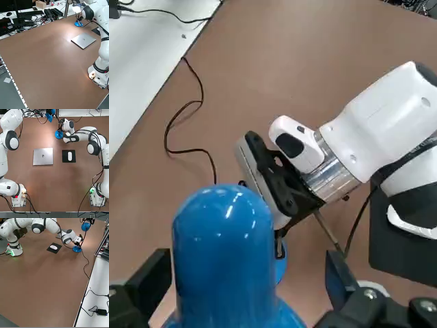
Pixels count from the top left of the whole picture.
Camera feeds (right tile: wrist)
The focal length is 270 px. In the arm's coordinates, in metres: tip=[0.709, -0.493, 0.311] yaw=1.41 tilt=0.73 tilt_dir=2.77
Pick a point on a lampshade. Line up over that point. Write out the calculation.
Lampshade: at (223, 236)
Where the gripper would land: (250, 253)
Error right in the picture ≈ -0.016 m
Error up in the picture ≈ -0.005 m (measured parallel to the ground, though from here the point appears above the landing spot)
Picture right, in the arm's axes = (cos(yaw), sin(yaw)) = (cos(1.41), sin(1.41)) = (0.160, 0.987)
Picture up, in the arm's axes = (-sin(yaw), cos(yaw)) = (-0.987, 0.160)
Move = error right · picture right + error up · picture up = -0.016 · (0.160, 0.987) + (-0.005) · (-0.987, 0.160) = (0.002, -0.017) m
Target = tip + move = (0.709, -0.493) + (0.002, -0.017) = (0.711, -0.510) m
Length of the move = √(0.002² + (-0.017)²) = 0.017 m
Already lined up (within 0.02 m)? 0.017 < 0.02, so yes
